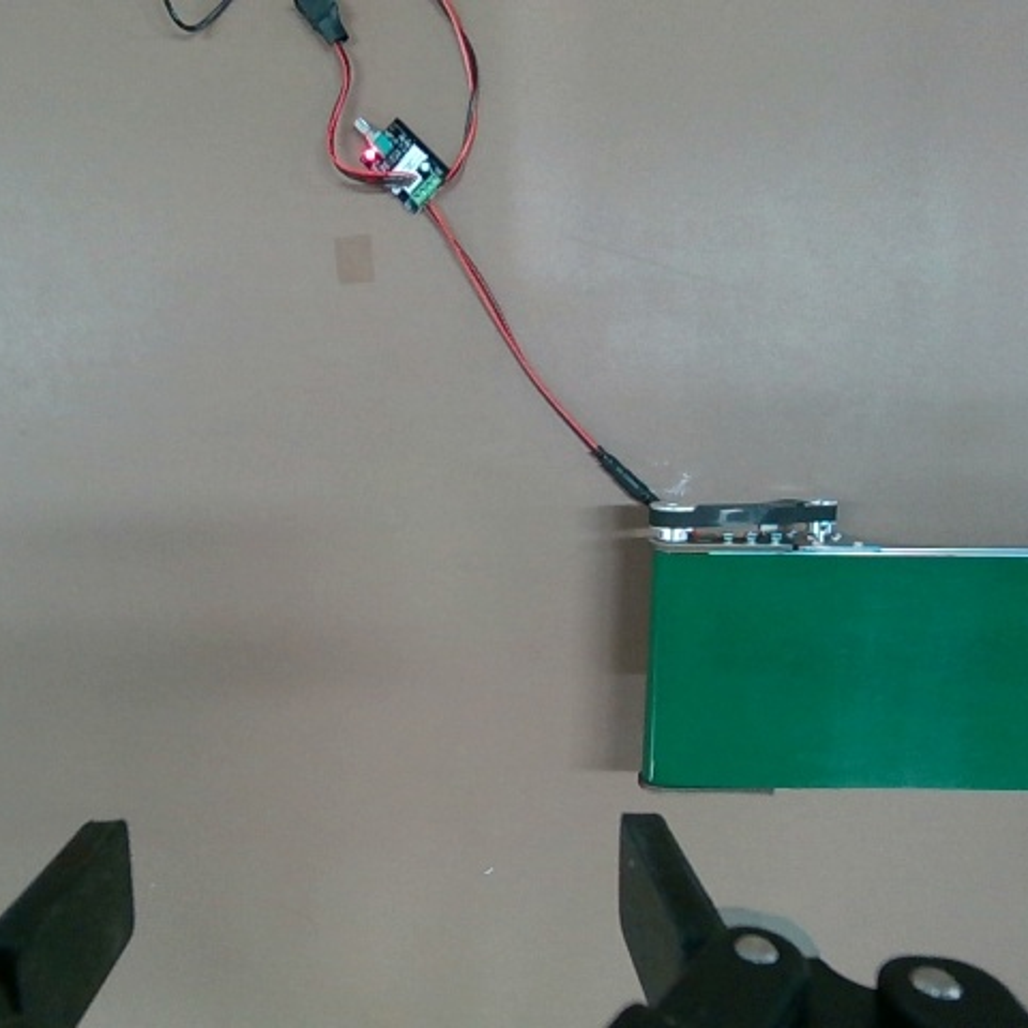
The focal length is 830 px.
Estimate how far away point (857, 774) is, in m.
0.507
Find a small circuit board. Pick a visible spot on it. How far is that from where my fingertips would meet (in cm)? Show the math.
Where the fingertips would meet: pixel (380, 837), depth ≈ 16.4 cm
Small circuit board: pixel (395, 150), depth ≈ 51.5 cm
Ahead = object depth − fingertip depth = 51.5 − 16.4 = 35.1 cm
Right of the fingertips ≈ -1.3 cm
Down from the fingertips ≈ -29.4 cm
Total distance = √(ahead² + right² + down²) = √(35.1² + (-1.3)² + (-29.4)²) = 45.8 cm
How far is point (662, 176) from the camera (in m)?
0.522
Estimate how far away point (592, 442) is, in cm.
54.8
